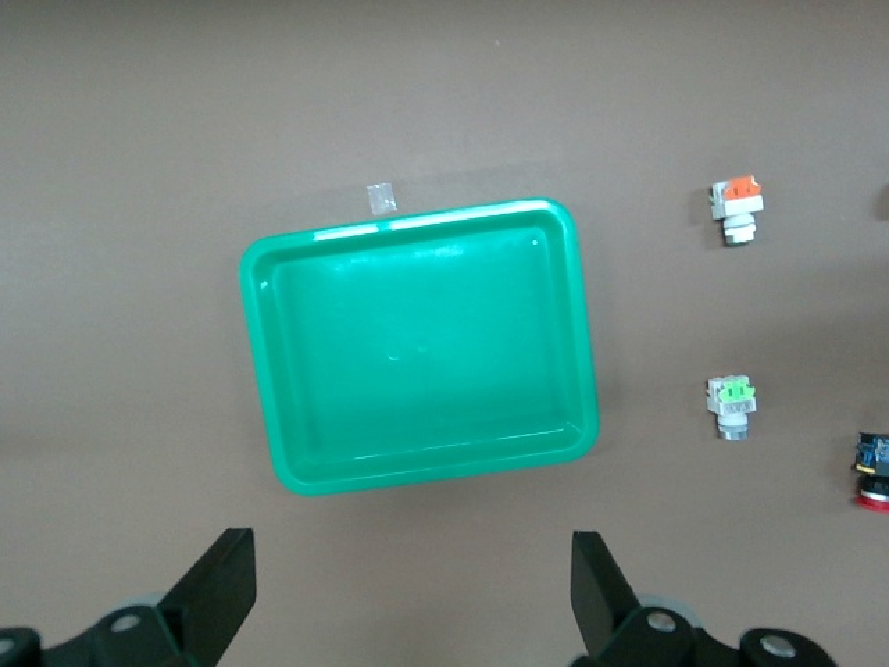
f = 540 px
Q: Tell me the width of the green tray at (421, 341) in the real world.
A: 329 mm.
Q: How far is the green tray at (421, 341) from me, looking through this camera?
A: 563 mm.
